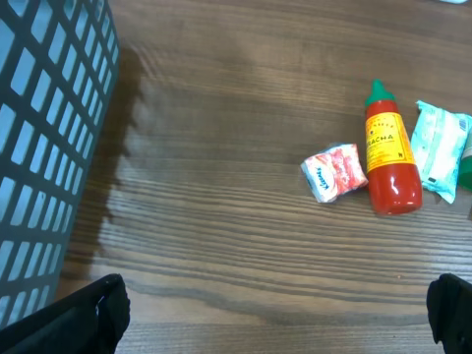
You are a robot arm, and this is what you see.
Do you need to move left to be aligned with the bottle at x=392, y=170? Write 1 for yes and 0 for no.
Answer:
0
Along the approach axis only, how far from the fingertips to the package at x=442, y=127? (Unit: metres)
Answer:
Approximately 0.344 metres.
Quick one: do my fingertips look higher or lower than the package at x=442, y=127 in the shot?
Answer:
Lower.
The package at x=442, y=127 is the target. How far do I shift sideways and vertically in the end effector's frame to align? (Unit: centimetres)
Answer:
Right 21.5 centimetres, then down 5.5 centimetres.
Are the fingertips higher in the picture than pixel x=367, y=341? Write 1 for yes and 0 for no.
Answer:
1.
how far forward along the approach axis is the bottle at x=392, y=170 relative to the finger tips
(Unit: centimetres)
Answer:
Approximately 26.5 centimetres.
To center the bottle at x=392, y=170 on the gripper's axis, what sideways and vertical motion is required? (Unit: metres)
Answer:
Right 0.127 metres, then down 0.083 metres.
